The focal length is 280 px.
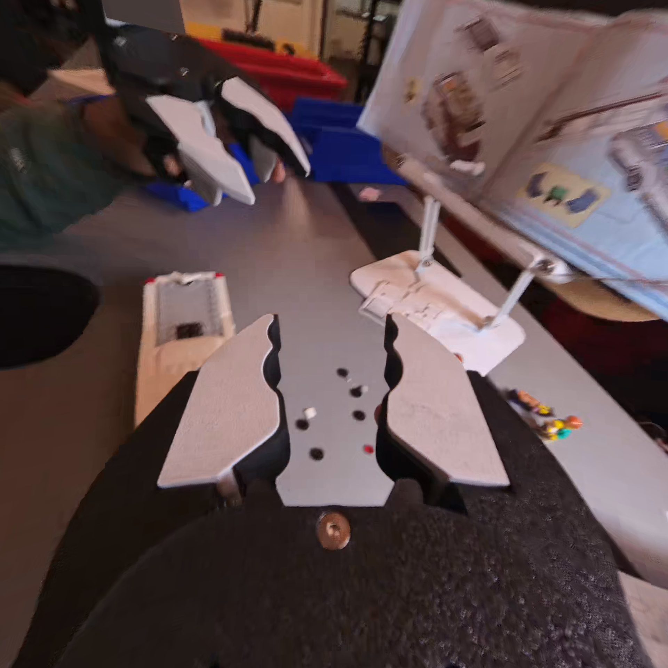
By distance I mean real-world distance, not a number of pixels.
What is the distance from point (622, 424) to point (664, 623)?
185mm

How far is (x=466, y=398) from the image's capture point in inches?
3.21

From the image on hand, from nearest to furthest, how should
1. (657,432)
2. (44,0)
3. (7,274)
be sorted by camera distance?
(7,274) < (657,432) < (44,0)

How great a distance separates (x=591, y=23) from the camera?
0.625ft

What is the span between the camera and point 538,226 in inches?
8.54

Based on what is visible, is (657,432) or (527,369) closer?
(527,369)

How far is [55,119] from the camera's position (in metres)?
0.24

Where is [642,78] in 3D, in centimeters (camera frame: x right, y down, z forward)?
(18.7, -15.5, 17.0)

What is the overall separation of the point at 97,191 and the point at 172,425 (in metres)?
0.33

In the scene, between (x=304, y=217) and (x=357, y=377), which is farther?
(x=304, y=217)

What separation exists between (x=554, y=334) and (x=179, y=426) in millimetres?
1689

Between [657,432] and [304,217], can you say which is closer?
[304,217]

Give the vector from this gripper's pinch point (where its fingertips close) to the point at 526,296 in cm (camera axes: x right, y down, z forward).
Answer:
(96.1, -18.0, 125.7)

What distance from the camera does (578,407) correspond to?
0.34 metres

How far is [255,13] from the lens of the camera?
313.1 cm

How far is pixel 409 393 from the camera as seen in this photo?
0.08m

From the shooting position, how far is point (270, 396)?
82 mm

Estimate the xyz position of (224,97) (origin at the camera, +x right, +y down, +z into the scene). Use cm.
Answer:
(-8.1, -17.5, 20.7)

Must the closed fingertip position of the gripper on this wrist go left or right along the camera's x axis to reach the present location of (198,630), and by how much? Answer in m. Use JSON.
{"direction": "left", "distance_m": 0.019}

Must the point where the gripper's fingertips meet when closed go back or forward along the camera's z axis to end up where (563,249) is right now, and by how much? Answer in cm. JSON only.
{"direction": "forward", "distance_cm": 6.5}

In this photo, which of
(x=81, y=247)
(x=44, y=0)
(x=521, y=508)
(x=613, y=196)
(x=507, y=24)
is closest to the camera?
(x=521, y=508)

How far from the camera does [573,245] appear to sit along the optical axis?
205 mm

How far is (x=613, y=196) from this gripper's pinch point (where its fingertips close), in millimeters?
209

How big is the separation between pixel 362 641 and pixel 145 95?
0.28 m

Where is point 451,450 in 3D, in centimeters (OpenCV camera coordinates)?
(2.8, 2.8, 6.7)

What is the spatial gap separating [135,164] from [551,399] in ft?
1.66

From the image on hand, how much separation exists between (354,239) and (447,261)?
0.557 feet
